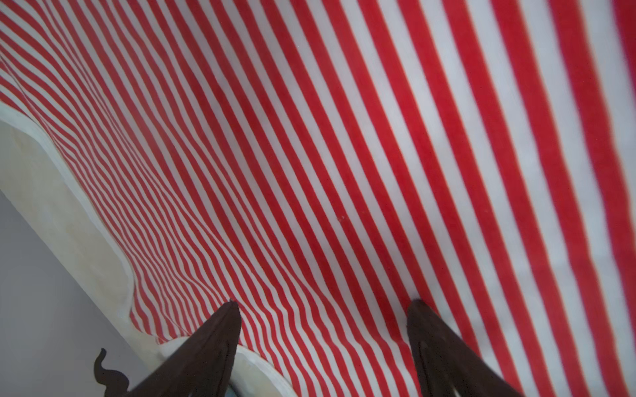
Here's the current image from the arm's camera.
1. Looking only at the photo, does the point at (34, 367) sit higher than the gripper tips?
No.
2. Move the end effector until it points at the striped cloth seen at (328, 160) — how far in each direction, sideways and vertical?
Move the gripper 0.1 inches right and 2.3 inches up.
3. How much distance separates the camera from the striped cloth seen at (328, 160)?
Looks like 3.4 inches.
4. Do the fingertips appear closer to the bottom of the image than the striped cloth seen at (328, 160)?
Yes.
